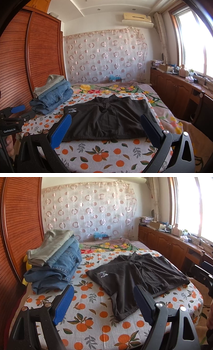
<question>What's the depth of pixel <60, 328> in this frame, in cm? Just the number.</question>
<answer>16.5</answer>
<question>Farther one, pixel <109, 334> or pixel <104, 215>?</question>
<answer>pixel <104, 215></answer>
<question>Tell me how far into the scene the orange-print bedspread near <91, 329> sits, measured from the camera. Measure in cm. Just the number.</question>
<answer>17.5</answer>
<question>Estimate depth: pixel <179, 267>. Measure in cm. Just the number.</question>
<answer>115.6</answer>
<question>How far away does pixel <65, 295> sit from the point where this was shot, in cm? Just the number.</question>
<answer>8.6</answer>
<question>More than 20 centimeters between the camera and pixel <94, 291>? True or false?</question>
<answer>True</answer>
